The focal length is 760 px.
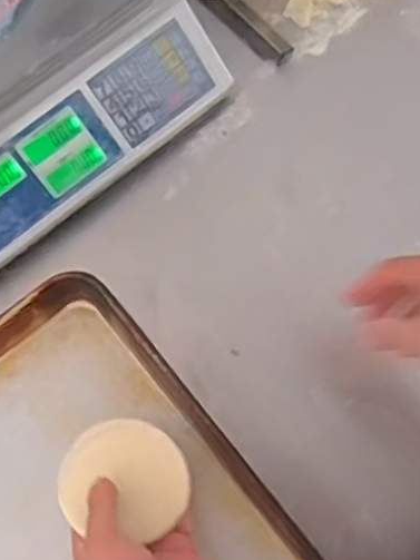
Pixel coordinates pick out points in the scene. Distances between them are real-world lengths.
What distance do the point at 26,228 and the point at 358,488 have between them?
1.297 feet

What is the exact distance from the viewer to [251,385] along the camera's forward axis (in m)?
0.725

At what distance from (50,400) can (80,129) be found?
254 mm

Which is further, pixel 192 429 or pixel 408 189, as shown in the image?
pixel 408 189

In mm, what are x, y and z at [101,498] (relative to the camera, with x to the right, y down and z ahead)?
(-76, 154, 540)

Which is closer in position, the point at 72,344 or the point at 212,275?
the point at 72,344

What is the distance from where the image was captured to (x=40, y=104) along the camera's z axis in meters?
0.712

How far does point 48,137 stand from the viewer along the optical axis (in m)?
0.716

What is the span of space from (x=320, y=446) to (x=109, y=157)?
1.125ft

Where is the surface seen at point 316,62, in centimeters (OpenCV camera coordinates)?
(11.6, -23.5, 81.4)

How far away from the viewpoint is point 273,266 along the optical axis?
2.473 feet

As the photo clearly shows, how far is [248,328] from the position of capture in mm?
738

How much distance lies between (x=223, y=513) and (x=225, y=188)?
318 millimetres

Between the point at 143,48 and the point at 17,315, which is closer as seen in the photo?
the point at 17,315

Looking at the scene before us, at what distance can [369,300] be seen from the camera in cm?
56.5

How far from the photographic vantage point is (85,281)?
666mm

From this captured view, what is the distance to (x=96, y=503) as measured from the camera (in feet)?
1.761

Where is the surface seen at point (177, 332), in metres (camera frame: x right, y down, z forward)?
(-0.031, 0.051, 0.739)

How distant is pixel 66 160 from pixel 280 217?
21.7 cm

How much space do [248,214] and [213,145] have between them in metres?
0.084

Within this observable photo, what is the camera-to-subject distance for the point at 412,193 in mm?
754
